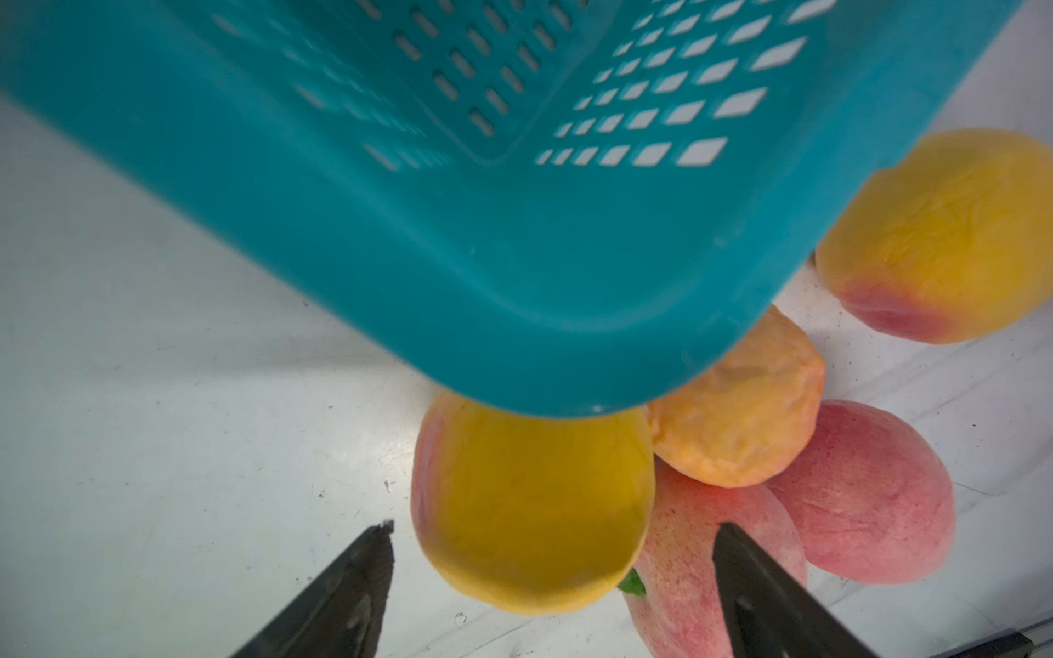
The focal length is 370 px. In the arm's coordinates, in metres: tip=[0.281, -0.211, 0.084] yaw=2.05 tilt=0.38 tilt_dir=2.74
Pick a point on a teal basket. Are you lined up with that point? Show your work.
Teal basket: at (641, 122)
Going straight down, the gripper lands at: (544, 540)
Error right in the picture ~ 0.027 m
Error up in the picture ~ 0.095 m
Picture right, in the arm's axes = (cos(yaw), sin(yaw)) = (cos(2.05), sin(2.05)) = (-0.461, 0.887)
Picture up, in the arm's axes = (-sin(yaw), cos(yaw)) = (-0.887, -0.461)
Move = error right * picture right + error up * picture up = 0.027 * (-0.461, 0.887) + 0.095 * (-0.887, -0.461) = (-0.097, -0.020) m
New position = tip + move = (0.281, -0.211) + (-0.097, -0.020) = (0.184, -0.231) m
Length of the move = sqrt((-0.097)**2 + (-0.020)**2) = 0.099 m
Lined up (within 0.02 m)? 0.099 >= 0.02, so no
